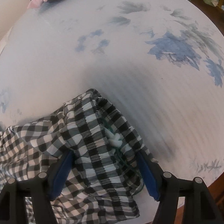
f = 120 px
Query: Let me know how far beyond the white drawstring knot seen at (115, 140) the round worktop seen at (145, 77) sits along the viewing direction. (Unit: cm)
Result: 2.9cm
Query: Say the depth of the black-and-white checked garment seen at (88, 143). (Unit: cm)
Result: 10.0cm
Query: Depth reading at the point at (39, 70)? (Unit: cm)
Result: 17.4cm
Query: Report the depth value at the point at (182, 49). (Unit: cm)
Result: 12.6cm
Query: If I'm looking through this camera, how far away is the point at (127, 50)? (Unit: cm)
Result: 14.2cm
Query: How far does the point at (145, 46) lie from the point of view of this shot? (Unit: cm)
Result: 13.8cm
Query: Guess how far the point at (170, 109) is from the lens. (Unit: cm)
Result: 12.3cm
